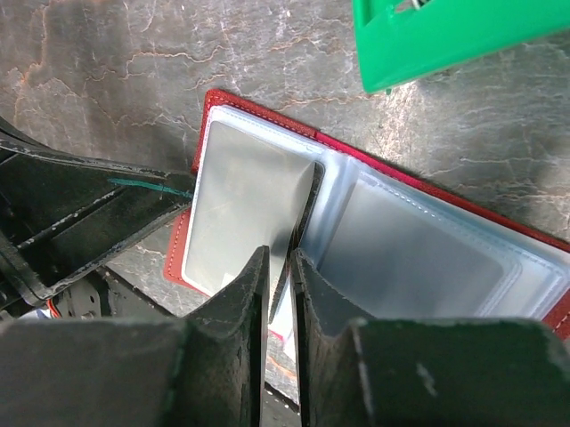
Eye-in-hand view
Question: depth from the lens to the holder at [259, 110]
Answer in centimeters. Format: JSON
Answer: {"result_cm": 15}

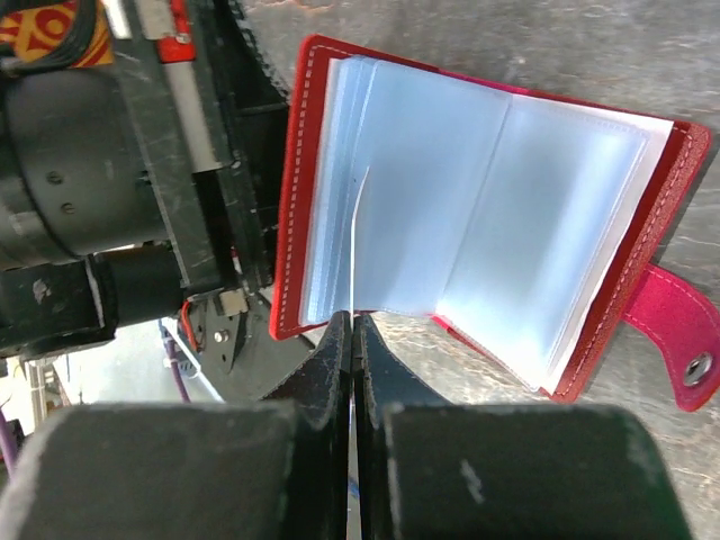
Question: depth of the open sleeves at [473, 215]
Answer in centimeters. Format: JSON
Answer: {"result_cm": 17}

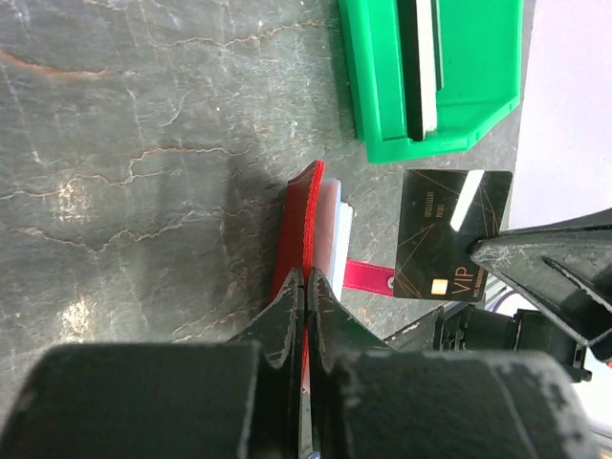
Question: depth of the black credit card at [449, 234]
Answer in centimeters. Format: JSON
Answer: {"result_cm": 21}

